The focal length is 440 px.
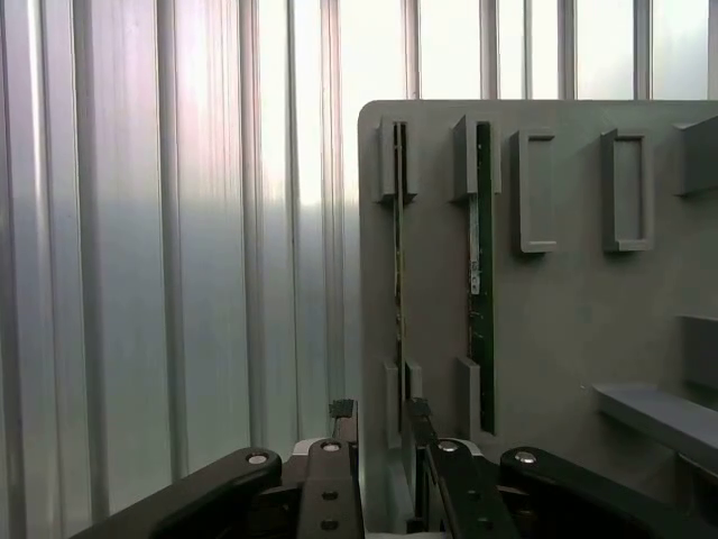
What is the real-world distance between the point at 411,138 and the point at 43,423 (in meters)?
0.224

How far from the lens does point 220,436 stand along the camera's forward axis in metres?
0.220

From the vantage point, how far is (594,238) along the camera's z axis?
0.215m

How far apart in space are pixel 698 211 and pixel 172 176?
0.263 metres

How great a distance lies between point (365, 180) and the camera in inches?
8.41

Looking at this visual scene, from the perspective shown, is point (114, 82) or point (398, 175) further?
point (114, 82)

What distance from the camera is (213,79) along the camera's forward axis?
217 millimetres

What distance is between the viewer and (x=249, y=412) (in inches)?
8.69

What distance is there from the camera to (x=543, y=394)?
21.6 centimetres

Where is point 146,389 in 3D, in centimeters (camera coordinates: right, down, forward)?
(-10.5, 5.7, 21.8)

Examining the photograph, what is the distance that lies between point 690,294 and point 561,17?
15.5cm

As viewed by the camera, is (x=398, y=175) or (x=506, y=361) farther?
(x=506, y=361)

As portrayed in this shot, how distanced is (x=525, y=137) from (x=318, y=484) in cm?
17.8

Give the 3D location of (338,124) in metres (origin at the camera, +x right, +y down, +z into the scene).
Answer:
(-0.010, -0.075, 0.219)

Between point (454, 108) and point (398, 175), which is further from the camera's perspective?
point (454, 108)

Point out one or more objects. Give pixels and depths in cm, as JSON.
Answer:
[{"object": "gpu", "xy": [398, 258], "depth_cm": 19.5}, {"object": "grey holder", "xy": [561, 338], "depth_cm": 21.6}]

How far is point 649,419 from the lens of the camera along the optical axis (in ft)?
0.602

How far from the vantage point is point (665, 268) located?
218 millimetres
